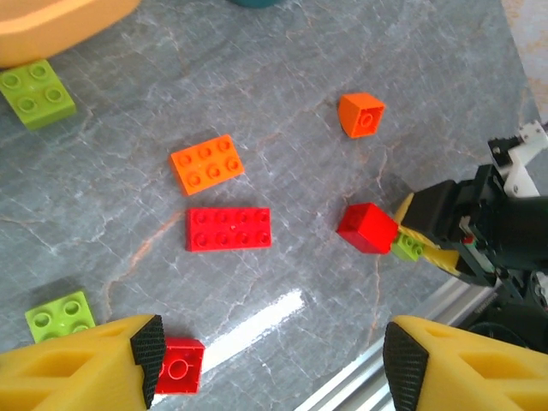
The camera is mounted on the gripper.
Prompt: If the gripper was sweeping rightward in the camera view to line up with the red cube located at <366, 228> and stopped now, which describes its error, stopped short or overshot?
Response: stopped short

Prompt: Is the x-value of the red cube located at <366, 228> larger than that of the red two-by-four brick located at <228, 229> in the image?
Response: yes

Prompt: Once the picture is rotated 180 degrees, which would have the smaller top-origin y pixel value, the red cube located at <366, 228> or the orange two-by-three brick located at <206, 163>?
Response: the red cube

